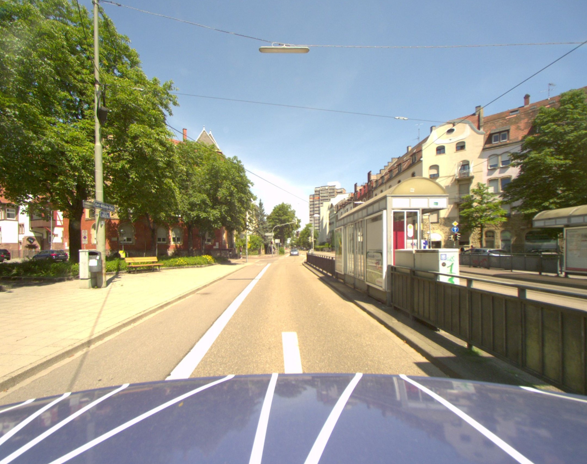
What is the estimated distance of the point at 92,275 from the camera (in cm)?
761

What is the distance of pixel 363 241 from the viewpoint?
744 centimetres

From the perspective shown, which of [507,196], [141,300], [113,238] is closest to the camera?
[141,300]

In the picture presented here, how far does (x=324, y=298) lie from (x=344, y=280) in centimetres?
185

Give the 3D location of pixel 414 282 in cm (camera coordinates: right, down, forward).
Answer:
(219, 93, 468)

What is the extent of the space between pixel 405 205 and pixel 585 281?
36.6 ft

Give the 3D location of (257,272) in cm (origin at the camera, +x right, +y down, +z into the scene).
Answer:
(-257, 280, 1684)

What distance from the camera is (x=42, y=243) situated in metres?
39.1

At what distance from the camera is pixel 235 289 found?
983 cm

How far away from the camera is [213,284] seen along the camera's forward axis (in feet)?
35.9

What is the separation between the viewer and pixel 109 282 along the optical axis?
32.8 feet

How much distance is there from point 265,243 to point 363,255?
161 ft

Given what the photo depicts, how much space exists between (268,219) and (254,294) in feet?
182

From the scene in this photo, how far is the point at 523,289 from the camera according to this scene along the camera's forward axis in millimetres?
9774

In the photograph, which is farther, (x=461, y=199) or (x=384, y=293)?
(x=461, y=199)

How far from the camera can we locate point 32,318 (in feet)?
16.3

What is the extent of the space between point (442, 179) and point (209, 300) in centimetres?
4209

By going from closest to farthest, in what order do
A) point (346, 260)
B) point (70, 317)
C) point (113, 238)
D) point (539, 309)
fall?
point (539, 309), point (70, 317), point (346, 260), point (113, 238)

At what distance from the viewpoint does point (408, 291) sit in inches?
191

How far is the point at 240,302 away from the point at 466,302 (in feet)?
18.9

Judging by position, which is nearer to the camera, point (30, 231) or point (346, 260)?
point (346, 260)

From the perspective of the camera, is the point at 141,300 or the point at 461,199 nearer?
the point at 141,300

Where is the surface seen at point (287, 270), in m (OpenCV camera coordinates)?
(-0.52, 2.80, 17.88)
